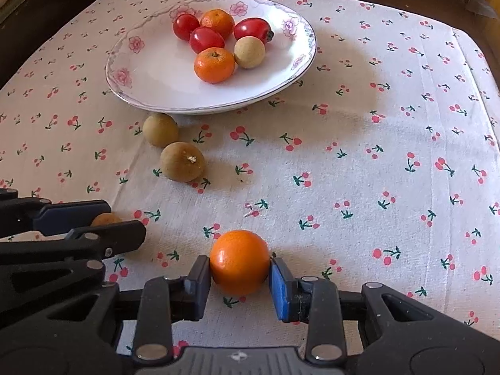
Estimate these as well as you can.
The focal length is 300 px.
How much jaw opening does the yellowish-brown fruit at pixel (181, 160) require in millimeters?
Just about 30 mm.
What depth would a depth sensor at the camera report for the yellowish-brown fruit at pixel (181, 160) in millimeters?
Around 188 mm.
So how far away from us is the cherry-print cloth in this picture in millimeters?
That's 195 mm.
